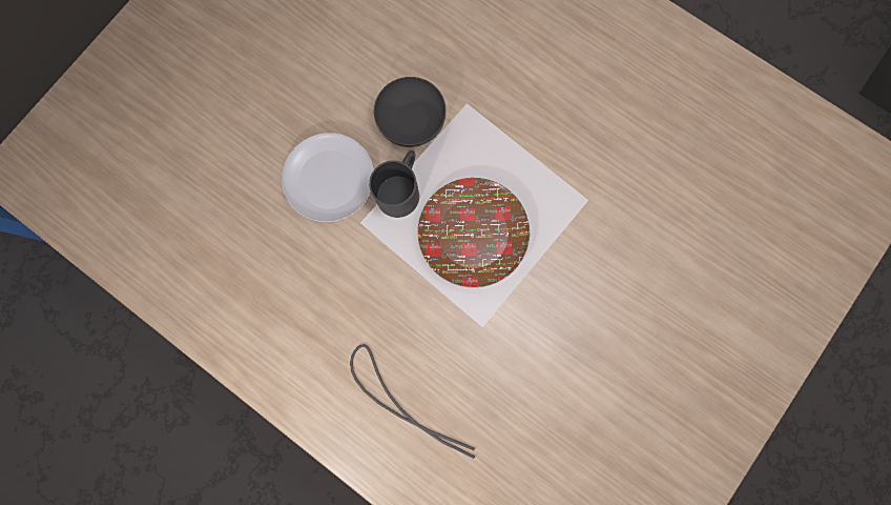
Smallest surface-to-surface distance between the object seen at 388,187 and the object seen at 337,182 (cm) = 0.6
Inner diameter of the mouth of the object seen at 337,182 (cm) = 16.9
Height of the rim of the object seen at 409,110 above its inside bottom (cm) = 4.1
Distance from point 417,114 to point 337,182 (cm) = 20.0
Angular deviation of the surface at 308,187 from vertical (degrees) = 90
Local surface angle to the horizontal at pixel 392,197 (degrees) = 0
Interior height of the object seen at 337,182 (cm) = 1.6
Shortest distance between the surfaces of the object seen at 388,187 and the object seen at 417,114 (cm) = 1.3
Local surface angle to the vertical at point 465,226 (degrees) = 90
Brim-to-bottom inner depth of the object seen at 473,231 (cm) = 1.7
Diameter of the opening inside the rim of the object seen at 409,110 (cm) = 12.8
